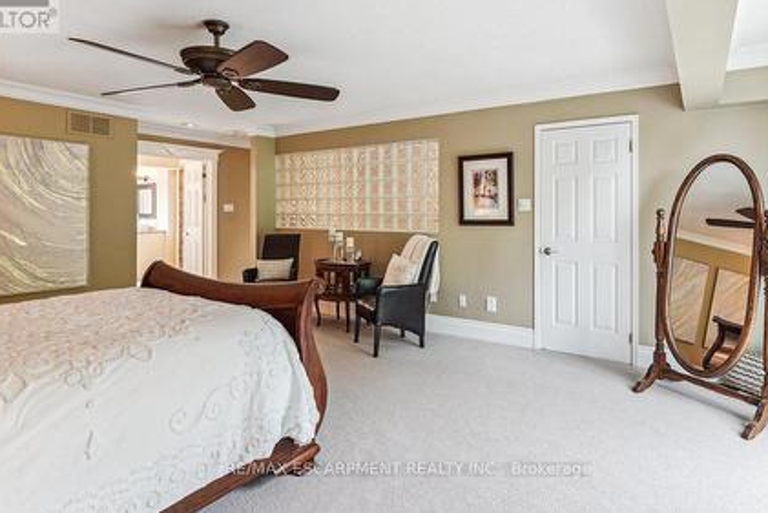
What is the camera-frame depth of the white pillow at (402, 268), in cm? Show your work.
Opposite edges: (384, 272), (417, 272)
True size across the view ≈ 31.5 cm
Size in pixels = 417 − 384 = 33 px
Focal length ≈ 450 px
Depth = focal length × true size ÷ size in pixels = 450 × 31.5 ÷ 33 = 429.5 cm
